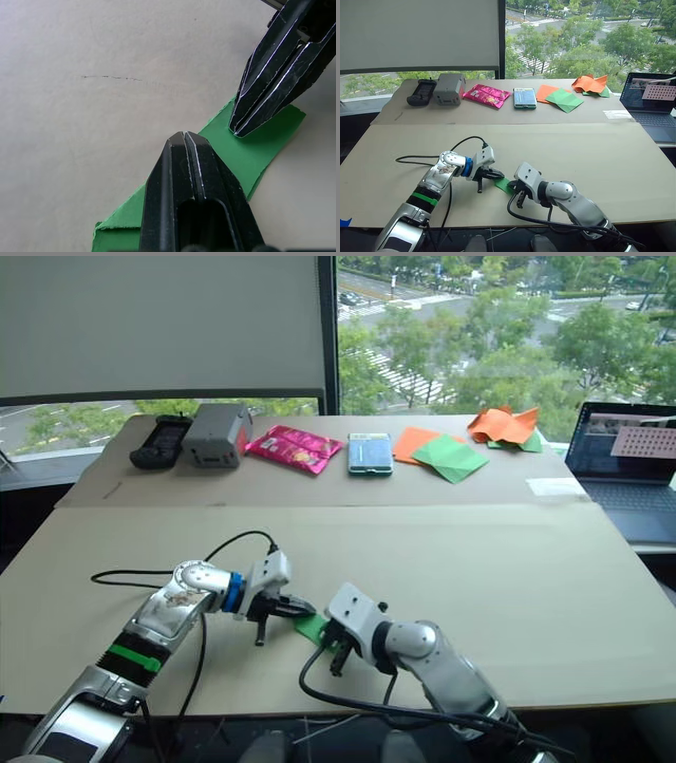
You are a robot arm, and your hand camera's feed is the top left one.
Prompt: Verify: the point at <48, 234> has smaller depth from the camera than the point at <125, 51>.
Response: Yes.

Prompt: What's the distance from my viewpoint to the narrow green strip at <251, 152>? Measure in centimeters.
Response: 10.8 cm.

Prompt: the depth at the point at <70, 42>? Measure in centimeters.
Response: 11.9 cm.

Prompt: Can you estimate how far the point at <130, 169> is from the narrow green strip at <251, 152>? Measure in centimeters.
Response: 6.3 cm.

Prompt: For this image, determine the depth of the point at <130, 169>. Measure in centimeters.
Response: 9.2 cm.

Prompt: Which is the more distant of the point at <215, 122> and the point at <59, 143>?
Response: The point at <215, 122>.

